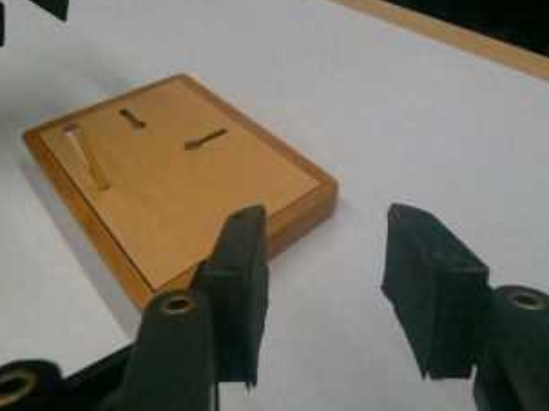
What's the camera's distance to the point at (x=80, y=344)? Its depth is about 7 in.
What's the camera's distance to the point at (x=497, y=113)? Its depth is about 12 in.
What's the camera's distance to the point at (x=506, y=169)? Its depth is about 10 in.
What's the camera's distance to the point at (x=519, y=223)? Its depth is about 9 in.
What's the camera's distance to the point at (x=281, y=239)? Its depth is about 8 in.
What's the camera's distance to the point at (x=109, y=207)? Its depth is about 8 in.
